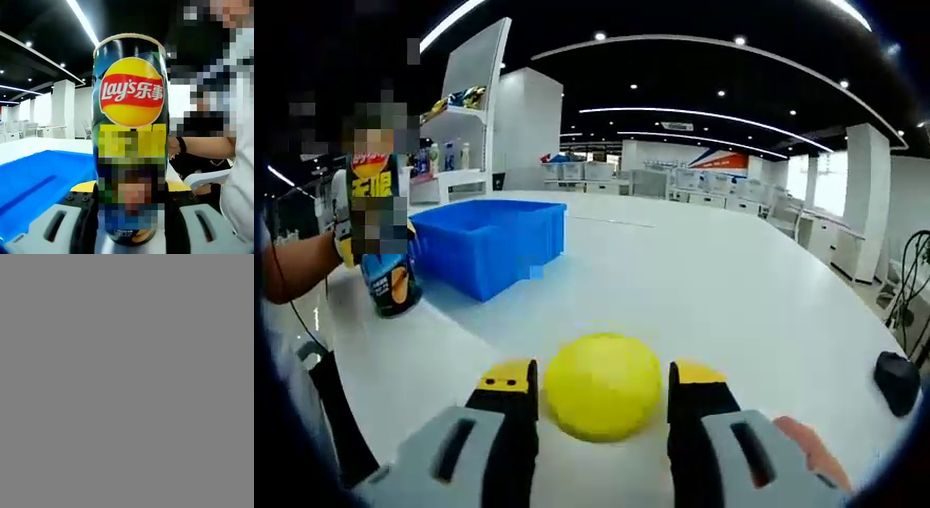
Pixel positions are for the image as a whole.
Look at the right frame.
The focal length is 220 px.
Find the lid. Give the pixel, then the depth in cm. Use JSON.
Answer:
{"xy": [603, 386], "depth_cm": 8.1}

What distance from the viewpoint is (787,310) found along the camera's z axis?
0.189 meters

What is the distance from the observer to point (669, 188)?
2290mm

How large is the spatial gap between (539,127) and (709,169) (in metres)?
4.319

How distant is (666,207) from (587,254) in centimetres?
55.9

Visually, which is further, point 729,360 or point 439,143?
point 439,143

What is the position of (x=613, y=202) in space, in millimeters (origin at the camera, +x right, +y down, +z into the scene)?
(39, -204, 850)

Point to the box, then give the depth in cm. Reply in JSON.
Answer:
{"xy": [492, 243], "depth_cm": 19.1}

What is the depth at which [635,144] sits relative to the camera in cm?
514.0

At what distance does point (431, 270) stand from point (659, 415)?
0.306 metres

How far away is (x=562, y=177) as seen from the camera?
2.705 meters

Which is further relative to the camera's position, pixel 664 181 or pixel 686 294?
pixel 664 181

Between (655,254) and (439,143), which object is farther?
(439,143)

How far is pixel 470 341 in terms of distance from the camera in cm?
14.6

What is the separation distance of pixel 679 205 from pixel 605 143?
4.901 meters

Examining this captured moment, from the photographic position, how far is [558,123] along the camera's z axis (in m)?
3.181

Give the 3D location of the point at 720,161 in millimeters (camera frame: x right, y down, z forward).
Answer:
(3070, -2464, 4913)

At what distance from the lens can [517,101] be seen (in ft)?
7.467

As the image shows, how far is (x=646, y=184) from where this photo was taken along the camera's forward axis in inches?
91.39
